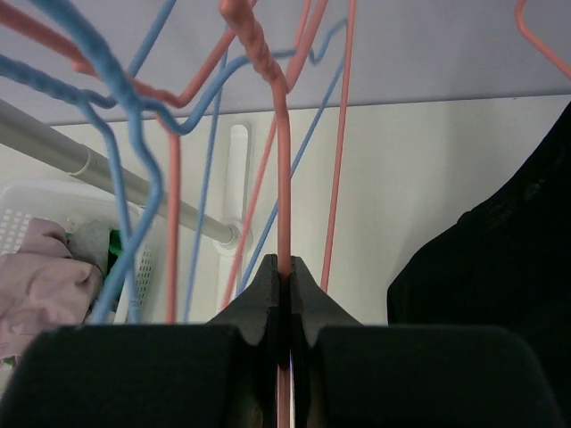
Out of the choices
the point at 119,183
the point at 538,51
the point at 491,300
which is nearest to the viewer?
the point at 119,183

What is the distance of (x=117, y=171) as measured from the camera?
9.51 inches

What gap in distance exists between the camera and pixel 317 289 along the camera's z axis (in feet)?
0.34

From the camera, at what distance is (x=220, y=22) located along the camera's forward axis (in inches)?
15.40

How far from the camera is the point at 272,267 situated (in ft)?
0.42

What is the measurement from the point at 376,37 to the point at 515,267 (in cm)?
29.2

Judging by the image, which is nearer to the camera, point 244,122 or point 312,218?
point 312,218

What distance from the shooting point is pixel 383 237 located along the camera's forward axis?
1.657 feet

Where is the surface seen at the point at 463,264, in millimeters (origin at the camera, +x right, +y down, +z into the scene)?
(177, 47, 352)

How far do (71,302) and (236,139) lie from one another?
0.33 m

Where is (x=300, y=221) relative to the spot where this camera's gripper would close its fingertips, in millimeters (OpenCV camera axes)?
(19, -14, 384)

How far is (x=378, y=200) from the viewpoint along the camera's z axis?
0.52m

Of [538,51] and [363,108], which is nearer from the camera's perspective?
[538,51]

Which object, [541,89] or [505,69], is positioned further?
[541,89]

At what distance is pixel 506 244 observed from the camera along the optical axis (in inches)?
11.80

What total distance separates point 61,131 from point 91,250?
0.997 feet

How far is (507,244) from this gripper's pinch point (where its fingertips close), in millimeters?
242

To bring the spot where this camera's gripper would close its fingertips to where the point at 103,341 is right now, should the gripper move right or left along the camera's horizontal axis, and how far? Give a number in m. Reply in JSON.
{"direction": "left", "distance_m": 0.016}

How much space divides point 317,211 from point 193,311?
0.799 ft

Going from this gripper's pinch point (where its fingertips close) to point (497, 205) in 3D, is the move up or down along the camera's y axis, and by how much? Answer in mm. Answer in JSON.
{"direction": "up", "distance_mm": 30}

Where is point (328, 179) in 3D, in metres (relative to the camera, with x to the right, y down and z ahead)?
(0.061, -0.059, 0.539)

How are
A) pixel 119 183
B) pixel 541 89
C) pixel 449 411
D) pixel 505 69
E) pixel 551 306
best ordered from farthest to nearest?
pixel 541 89, pixel 505 69, pixel 551 306, pixel 119 183, pixel 449 411

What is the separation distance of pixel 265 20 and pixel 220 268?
33.3 centimetres

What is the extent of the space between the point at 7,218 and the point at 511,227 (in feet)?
2.16

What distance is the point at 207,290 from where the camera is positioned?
536 mm

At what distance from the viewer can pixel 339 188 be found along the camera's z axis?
1.747ft

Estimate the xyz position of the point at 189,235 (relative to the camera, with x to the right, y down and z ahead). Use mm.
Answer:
(-160, 29, 562)
